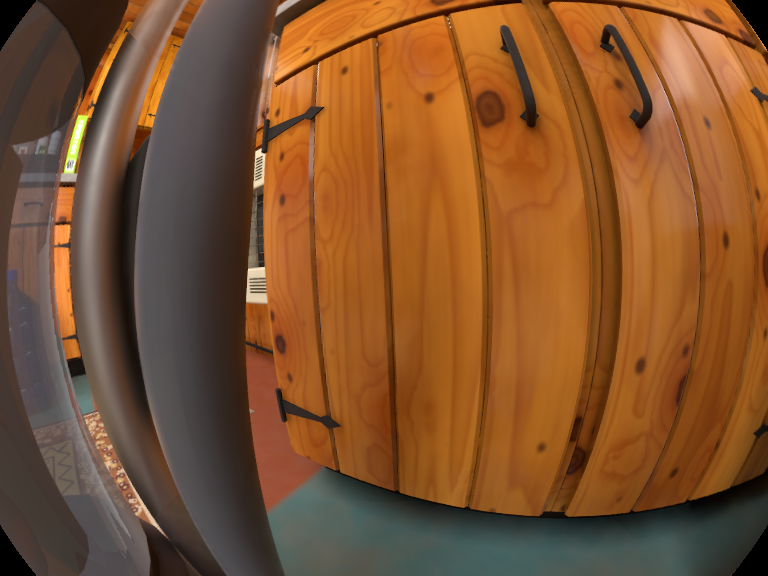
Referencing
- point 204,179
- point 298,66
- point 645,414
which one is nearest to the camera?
point 204,179

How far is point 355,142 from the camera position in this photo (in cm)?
26.1

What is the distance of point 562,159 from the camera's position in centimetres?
17.3

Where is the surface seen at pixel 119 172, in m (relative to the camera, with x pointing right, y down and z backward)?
(-0.128, -0.056, -0.078)

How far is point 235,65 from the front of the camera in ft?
0.143

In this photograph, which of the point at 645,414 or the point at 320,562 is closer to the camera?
the point at 645,414

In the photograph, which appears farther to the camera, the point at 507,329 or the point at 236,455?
the point at 507,329

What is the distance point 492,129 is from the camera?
0.647 ft

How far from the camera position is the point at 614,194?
0.162m

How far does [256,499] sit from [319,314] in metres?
0.254

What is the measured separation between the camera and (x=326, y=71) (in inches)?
10.68

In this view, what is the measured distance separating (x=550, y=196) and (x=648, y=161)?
0.107 metres

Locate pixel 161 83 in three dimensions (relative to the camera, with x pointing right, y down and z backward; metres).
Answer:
(-1.489, -1.368, -1.002)

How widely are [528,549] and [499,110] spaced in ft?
1.744

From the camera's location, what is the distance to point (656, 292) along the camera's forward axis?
0.144m

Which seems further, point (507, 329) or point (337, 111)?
point (337, 111)

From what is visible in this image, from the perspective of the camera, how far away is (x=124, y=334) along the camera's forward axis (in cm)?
8.8

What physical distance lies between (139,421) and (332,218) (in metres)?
0.253

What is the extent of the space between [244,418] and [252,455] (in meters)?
0.015

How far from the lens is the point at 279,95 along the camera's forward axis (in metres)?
0.313

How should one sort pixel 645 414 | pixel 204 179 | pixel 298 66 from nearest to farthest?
pixel 204 179
pixel 645 414
pixel 298 66

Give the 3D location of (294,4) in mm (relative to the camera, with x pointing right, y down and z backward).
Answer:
(-157, -497, -270)

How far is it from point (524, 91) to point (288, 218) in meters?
0.286
